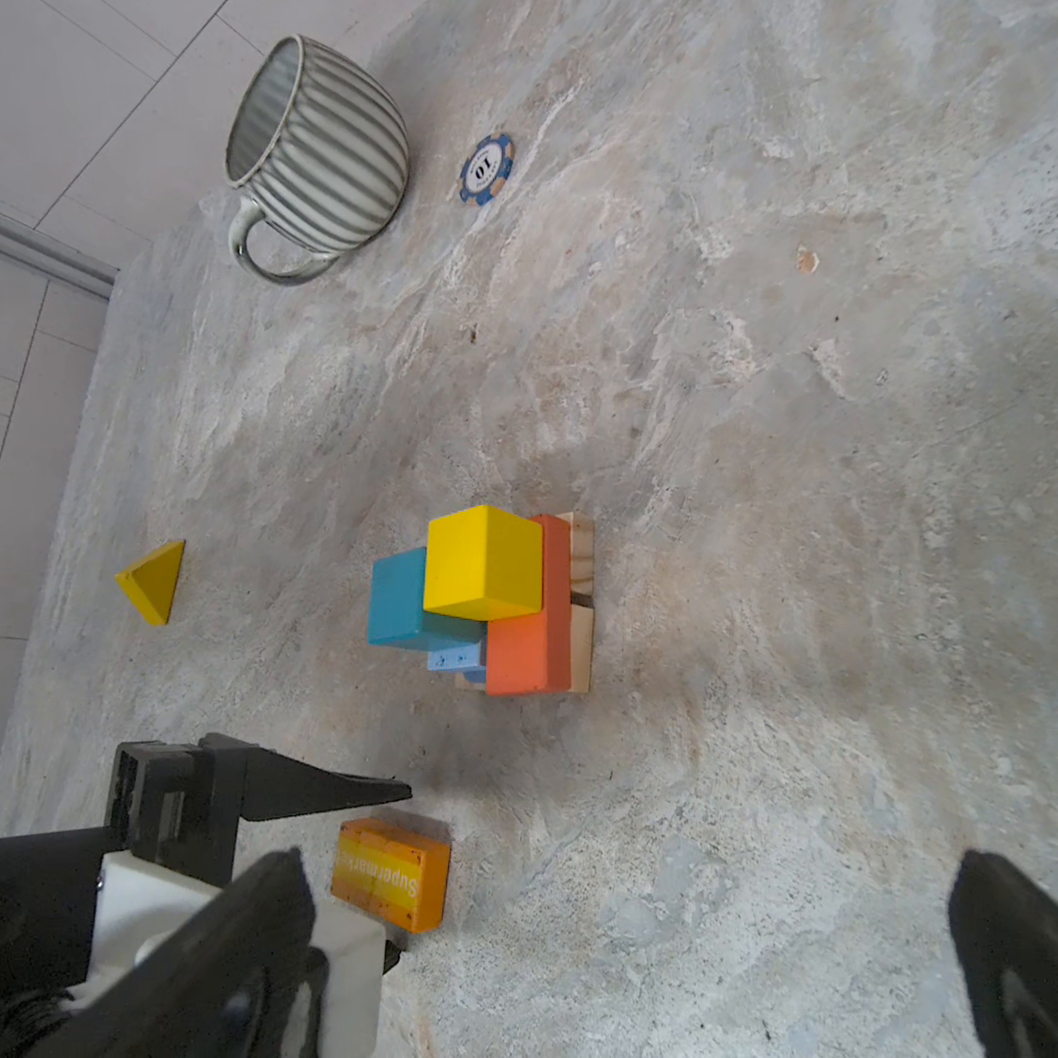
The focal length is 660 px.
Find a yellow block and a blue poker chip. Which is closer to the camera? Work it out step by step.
Yellow block: pixel (485, 544), depth ≈ 21.9 cm
Blue poker chip: pixel (492, 163), depth ≈ 36.4 cm
Depths: 21.9 < 36.4
Answer: yellow block
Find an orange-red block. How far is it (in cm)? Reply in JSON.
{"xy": [531, 642], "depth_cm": 23.6}
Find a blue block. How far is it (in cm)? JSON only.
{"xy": [400, 626], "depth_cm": 23.3}
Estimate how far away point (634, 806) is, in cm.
23.1
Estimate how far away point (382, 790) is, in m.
0.286
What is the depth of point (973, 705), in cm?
18.0
